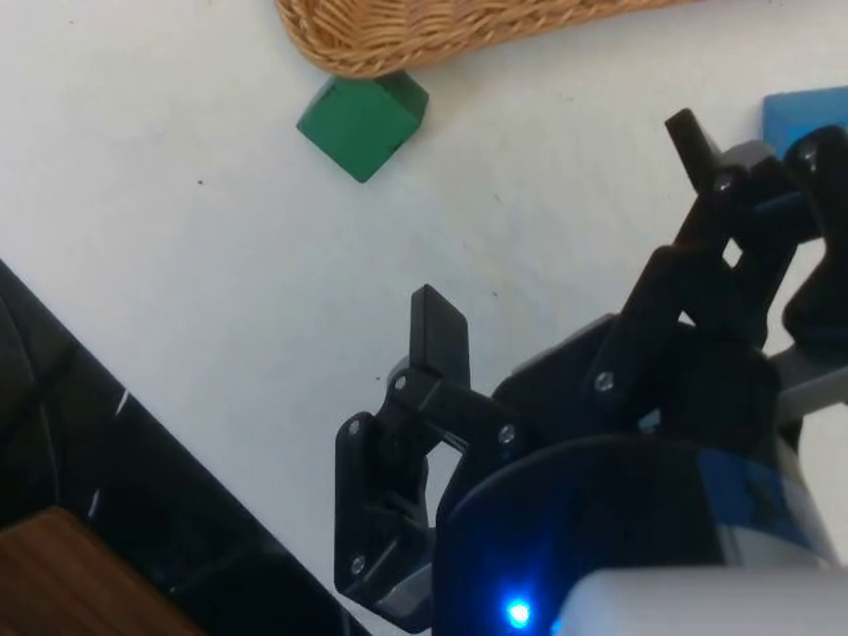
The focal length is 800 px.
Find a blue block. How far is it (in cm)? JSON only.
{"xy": [793, 115], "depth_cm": 42.2}
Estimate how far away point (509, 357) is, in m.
0.568
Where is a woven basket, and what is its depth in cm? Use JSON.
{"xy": [354, 39], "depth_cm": 40.8}
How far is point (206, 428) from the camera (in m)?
0.636
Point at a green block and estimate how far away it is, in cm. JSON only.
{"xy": [358, 119], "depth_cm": 43.1}
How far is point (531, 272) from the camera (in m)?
0.528
